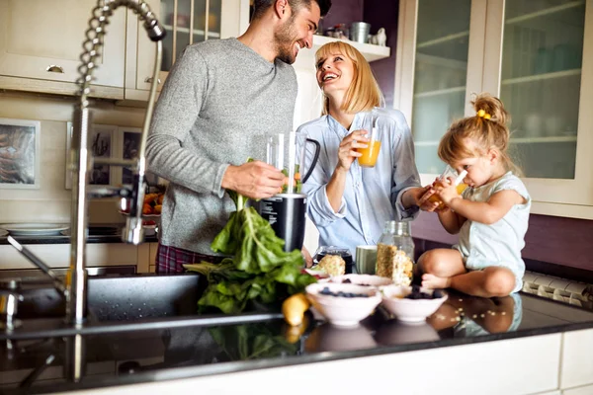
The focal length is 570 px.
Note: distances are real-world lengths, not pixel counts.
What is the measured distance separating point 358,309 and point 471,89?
1848mm

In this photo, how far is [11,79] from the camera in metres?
2.48

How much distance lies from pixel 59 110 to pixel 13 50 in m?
0.46

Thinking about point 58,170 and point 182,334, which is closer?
point 182,334

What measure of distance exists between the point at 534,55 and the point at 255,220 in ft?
5.46

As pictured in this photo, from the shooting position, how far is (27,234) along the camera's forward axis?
2475 mm

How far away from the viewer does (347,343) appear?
2.94ft

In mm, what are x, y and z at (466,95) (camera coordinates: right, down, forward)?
(764, -459, 2561)

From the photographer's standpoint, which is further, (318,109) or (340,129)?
(318,109)

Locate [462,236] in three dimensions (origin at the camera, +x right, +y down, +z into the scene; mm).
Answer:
(427, 101, 1475)

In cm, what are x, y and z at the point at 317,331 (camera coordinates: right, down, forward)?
(4, 23, 96)

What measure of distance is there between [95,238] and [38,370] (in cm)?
182

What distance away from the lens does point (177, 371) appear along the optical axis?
0.75m

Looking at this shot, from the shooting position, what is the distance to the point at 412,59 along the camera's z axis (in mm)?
2951

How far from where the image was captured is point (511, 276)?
1.27m

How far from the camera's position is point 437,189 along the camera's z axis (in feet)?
4.78

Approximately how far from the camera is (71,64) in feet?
8.42

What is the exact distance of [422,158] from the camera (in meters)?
2.94

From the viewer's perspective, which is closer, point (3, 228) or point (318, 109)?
point (3, 228)

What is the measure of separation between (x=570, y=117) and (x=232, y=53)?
52.6 inches

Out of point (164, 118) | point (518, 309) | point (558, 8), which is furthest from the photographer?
point (558, 8)

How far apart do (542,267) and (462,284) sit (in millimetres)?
1364

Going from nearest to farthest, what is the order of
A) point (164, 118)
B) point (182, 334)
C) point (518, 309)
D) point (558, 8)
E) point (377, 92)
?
point (182, 334), point (518, 309), point (164, 118), point (377, 92), point (558, 8)
